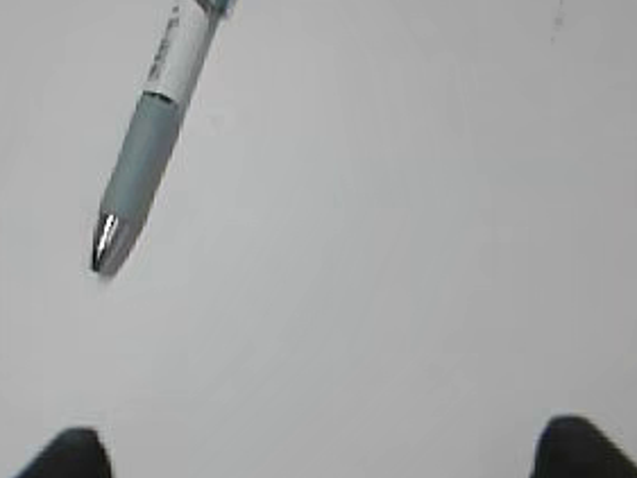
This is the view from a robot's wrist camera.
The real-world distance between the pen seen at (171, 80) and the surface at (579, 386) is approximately 0.146 meters.
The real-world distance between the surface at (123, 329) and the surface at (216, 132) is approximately 0.065 meters.
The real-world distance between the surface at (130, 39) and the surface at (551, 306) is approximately 0.149 meters.
